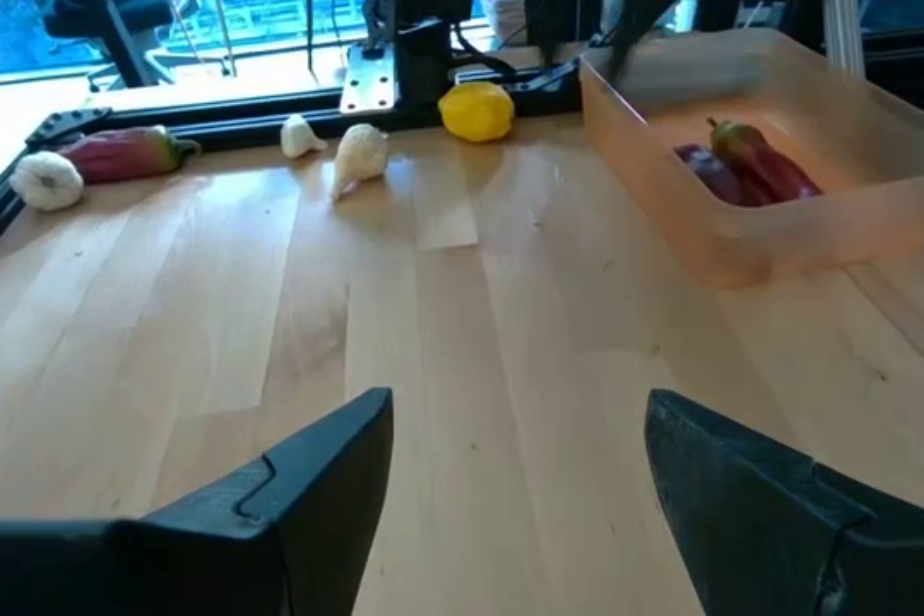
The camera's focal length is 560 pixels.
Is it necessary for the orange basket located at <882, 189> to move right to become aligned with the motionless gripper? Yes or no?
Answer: no
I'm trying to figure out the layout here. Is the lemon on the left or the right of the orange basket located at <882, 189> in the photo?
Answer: left
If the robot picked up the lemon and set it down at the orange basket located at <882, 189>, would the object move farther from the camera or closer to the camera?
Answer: closer
